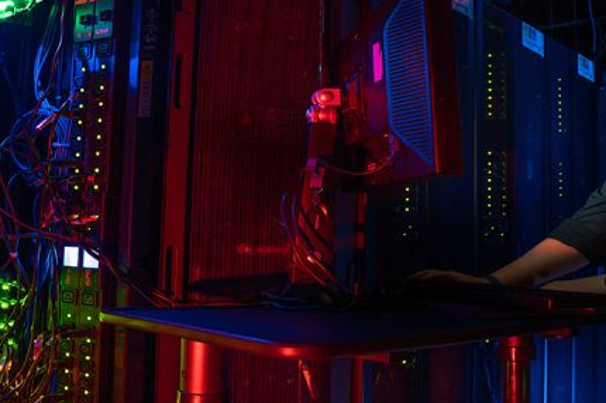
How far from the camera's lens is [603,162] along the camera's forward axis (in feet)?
12.9

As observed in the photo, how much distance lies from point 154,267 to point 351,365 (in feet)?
2.18

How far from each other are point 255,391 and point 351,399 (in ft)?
1.20

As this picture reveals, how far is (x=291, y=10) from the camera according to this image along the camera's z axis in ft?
6.38

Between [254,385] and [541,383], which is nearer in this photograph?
[254,385]

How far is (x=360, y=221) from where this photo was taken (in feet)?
6.81

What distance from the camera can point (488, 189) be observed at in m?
2.73

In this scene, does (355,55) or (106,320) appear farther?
(355,55)

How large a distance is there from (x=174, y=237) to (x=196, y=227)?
0.06 m

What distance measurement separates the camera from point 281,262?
192 cm

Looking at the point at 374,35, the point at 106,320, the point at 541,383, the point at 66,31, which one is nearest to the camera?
the point at 106,320

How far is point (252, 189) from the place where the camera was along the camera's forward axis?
6.09 feet

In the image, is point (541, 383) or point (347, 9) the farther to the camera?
point (541, 383)

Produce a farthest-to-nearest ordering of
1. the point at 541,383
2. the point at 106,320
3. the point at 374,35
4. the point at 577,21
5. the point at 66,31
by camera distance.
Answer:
the point at 577,21 > the point at 541,383 > the point at 66,31 > the point at 374,35 > the point at 106,320

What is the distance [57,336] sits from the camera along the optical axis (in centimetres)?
180

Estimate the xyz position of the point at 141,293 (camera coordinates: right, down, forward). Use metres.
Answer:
(-0.36, 0.20, 1.70)

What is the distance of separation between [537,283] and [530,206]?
1.17 metres

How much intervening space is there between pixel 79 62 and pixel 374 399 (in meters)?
1.24

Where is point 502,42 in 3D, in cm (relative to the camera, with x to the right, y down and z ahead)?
(77, -61, 284)

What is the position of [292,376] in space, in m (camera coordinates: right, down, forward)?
(-0.03, 0.44, 1.93)

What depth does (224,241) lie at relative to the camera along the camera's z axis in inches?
70.9

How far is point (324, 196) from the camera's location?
6.10 feet

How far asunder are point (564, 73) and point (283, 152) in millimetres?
2037
